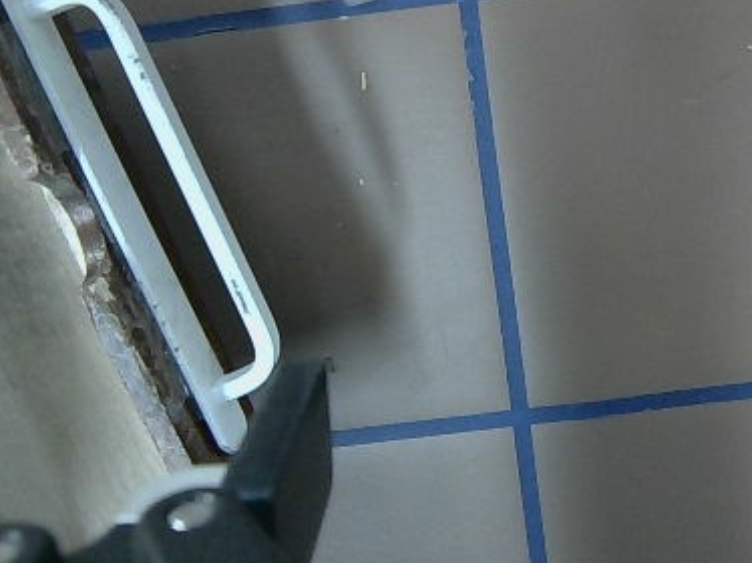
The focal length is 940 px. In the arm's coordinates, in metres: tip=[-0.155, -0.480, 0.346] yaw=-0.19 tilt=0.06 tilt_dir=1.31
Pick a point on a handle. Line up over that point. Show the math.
Handle: pixel (31, 7)
Where the gripper would land: (531, 147)
Gap right in the image ≈ -0.178 m
Gap up in the image ≈ 0.072 m
Image right, in the arm's axes = (cos(yaw), sin(yaw)) = (cos(-0.19), sin(-0.19)) = (0.982, -0.189)
Image up, in the arm's axes = (-sin(yaw), cos(yaw)) = (0.189, 0.982)
Move = gap right × image right + gap up × image up = -0.178 × (0.982, -0.189) + 0.072 × (0.189, 0.982) = (-0.161, 0.104) m
Goal = tip + move = (-0.155, -0.480) + (-0.161, 0.104) = (-0.316, -0.376) m
Length of the move = √((-0.161)² + 0.104²) = 0.192 m
Lined up already (within 0.02 m)? 0.192 ≥ 0.02, so no
